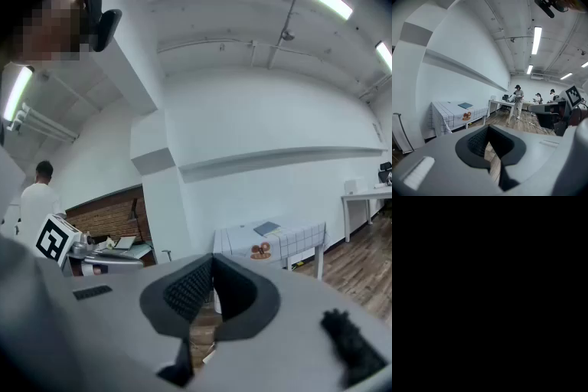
**Question:** If I'm looking through this camera, how far away is the notebook located at (268, 227)?
**Answer:** 28 inches

**Question:** Pixel (250, 148) from the notebook located at (268, 227), distance?
**Answer:** 31 inches

**Question:** Could you work out the distance between pixel (113, 179) and pixel (174, 155)?
**Answer:** 34 inches

**Question:** Say the depth of pixel (174, 155).
**Answer:** 44 inches

**Question:** depth from camera for pixel (301, 233)
**Answer:** 20 inches

**Question:** At what distance from the camera does pixel (207, 151) appear?
**Answer:** 43 inches

**Question:** From where the camera stands, is pixel (250, 148) or pixel (113, 179) closer?
**Answer:** pixel (250, 148)

**Question:** How distant is pixel (282, 184) from pixel (231, 184)?
**Answer:** 24 inches

